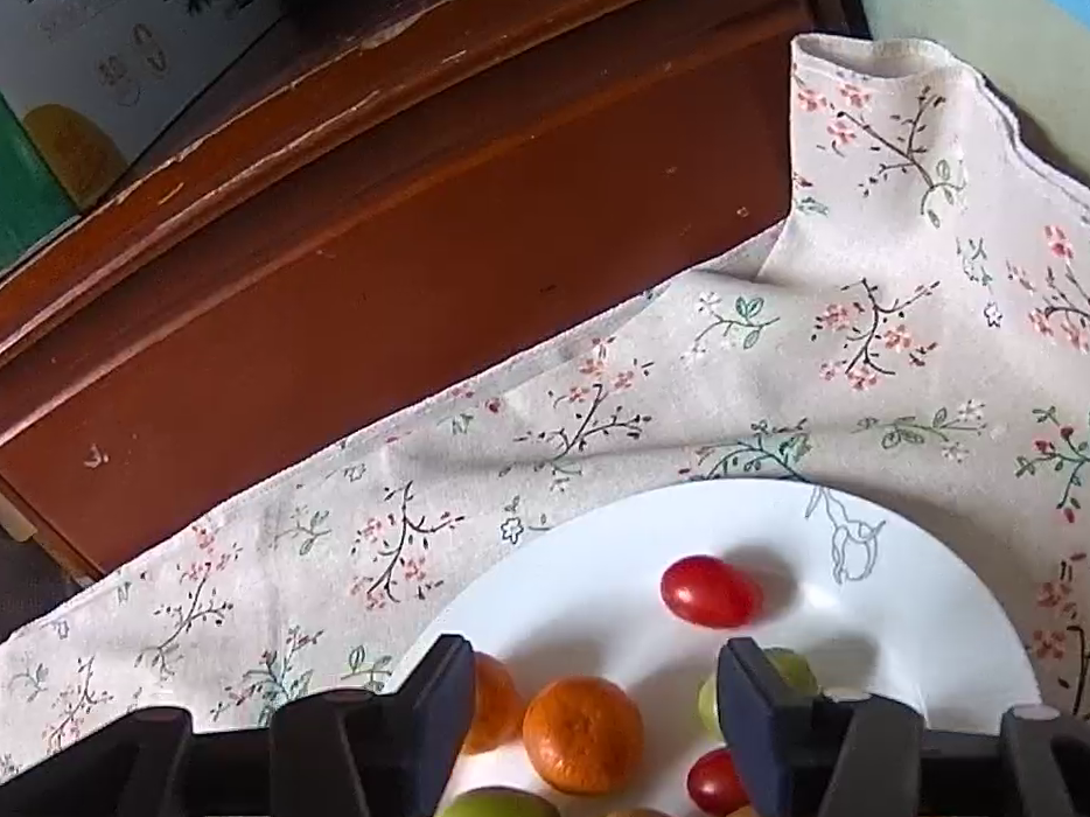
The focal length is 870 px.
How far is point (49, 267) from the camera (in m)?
0.29
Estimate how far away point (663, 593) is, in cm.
25.7
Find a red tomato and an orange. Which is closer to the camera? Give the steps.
Red tomato: pixel (703, 592), depth ≈ 24.8 cm
Orange: pixel (579, 724), depth ≈ 22.1 cm
Comparison: 22.1 < 24.8
Closer: orange
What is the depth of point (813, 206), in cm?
33.3
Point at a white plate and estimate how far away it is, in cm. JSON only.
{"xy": [871, 596], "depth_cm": 23.4}
